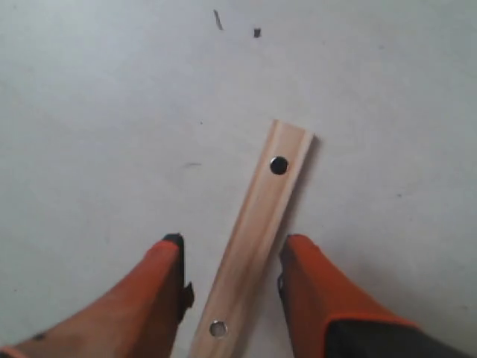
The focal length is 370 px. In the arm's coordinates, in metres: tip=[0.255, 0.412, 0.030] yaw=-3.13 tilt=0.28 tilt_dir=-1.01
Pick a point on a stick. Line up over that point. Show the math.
Stick: at (262, 216)
Where the gripper would land: (245, 234)
Offset right in the picture ≈ 0.007 m
Offset up in the picture ≈ 0.008 m
Picture right, in the arm's axes = (cos(yaw), sin(yaw)) = (cos(-3.13), sin(-3.13)) = (-1.000, -0.012)
Picture up, in the arm's axes = (-sin(yaw), cos(yaw)) = (0.012, -1.000)
Move = offset right * picture right + offset up * picture up = 0.007 * (-1.000, -0.012) + 0.008 * (0.012, -1.000) = (-0.007, -0.008) m
Goal = tip + move = (0.255, 0.412) + (-0.007, -0.008) = (0.248, 0.404) m
Length of the move = sqrt((-0.007)^2 + (-0.008)^2) = 0.011 m
Lined up already (within 0.02 m)? 0.011 < 0.02, so yes
